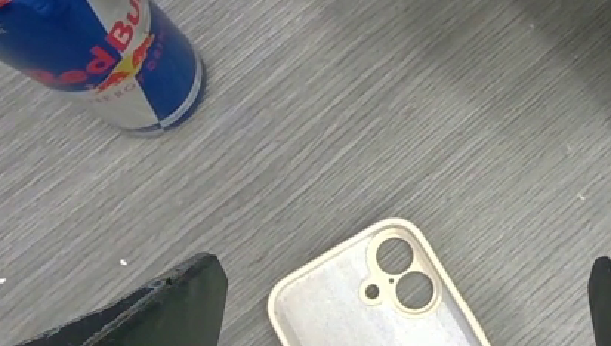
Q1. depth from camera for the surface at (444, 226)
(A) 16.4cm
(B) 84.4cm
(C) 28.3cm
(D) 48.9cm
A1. (C)

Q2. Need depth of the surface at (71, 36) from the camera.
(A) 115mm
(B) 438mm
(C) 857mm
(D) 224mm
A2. (D)

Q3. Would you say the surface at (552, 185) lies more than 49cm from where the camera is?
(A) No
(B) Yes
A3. (A)

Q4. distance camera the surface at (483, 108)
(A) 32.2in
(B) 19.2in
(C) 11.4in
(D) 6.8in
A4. (C)

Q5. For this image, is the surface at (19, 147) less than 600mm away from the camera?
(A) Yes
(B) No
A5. (A)

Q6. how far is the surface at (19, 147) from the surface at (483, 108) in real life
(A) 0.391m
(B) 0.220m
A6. (B)

